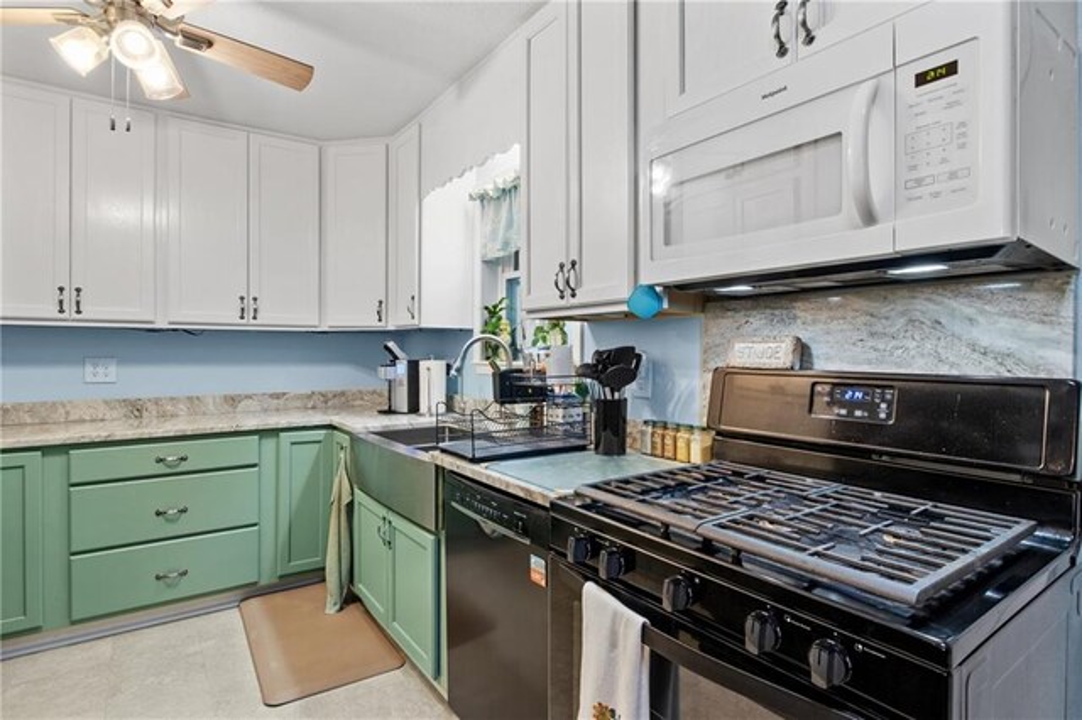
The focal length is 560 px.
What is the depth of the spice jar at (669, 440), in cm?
171.3
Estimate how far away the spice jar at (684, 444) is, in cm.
166.0
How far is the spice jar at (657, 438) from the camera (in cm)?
176.3
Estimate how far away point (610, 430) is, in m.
1.80
